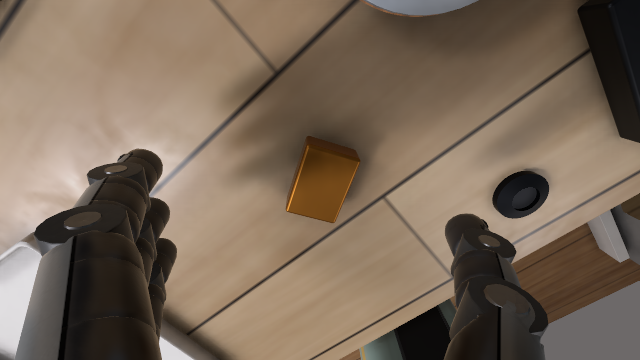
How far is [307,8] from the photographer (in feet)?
0.442

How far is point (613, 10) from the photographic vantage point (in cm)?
12.5

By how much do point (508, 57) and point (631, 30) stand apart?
0.049 metres

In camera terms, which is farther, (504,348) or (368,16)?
(368,16)

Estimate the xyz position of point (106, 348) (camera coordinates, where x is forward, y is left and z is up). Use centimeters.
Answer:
(4.0, 3.1, -2.4)

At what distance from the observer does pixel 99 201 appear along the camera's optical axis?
75mm

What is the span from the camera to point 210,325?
0.230m

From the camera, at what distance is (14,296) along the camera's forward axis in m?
0.202

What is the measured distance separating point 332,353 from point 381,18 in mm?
269

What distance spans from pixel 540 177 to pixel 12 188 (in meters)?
0.329

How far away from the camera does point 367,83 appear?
5.96 inches

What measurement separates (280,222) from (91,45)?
0.139 meters

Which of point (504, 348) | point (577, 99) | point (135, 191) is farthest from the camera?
point (577, 99)

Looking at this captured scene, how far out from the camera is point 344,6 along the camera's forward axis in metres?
0.135

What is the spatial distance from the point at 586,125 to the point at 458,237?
12.5 centimetres

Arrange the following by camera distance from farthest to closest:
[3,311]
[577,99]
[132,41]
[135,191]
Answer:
[3,311]
[577,99]
[132,41]
[135,191]

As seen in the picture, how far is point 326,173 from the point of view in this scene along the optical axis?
154 millimetres

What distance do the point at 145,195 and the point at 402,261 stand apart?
177mm

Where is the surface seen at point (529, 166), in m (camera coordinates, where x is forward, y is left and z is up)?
(0.179, -0.136, 0.009)

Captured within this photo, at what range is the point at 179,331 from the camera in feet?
0.746

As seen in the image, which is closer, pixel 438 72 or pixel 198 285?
pixel 438 72

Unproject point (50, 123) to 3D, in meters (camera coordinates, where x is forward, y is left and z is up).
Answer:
(0.153, 0.149, 0.031)

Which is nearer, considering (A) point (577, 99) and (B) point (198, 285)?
(A) point (577, 99)
